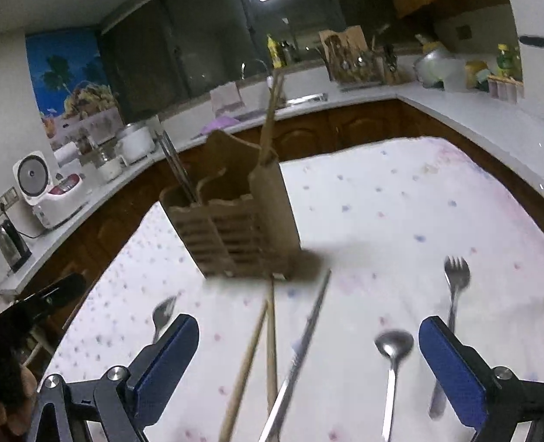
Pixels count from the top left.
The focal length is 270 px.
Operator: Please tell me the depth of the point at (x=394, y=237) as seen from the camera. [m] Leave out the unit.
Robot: 0.321
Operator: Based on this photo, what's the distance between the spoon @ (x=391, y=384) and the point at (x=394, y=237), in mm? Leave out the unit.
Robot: 199
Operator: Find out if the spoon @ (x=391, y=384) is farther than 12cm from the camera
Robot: yes
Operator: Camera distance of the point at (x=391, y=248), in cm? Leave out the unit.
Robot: 30.7
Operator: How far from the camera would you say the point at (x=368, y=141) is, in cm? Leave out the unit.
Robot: 124.9
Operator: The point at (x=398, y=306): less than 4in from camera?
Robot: no
